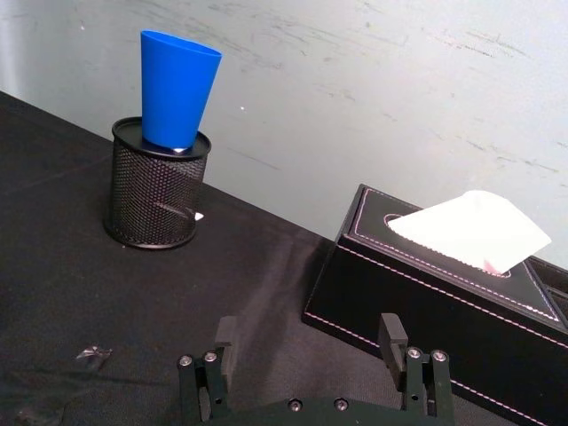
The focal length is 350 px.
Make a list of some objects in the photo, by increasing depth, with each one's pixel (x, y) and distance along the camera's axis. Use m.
1. black leather tissue box: [504, 337], 0.250 m
2. blue plastic cup: [177, 74], 0.260 m
3. white tissue: [484, 230], 0.284 m
4. black mesh pen holder: [155, 189], 0.292 m

